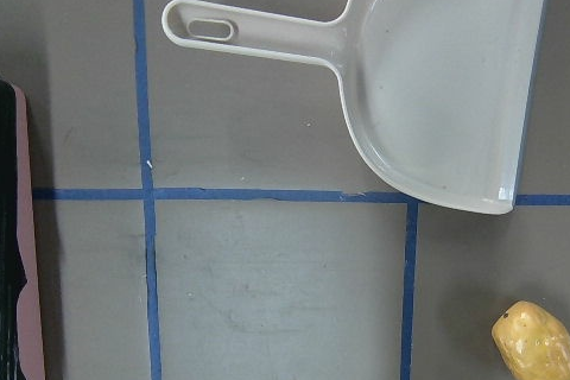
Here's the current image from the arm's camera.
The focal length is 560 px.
Prompt: The dustpan handle — real length?
Response: 143 mm

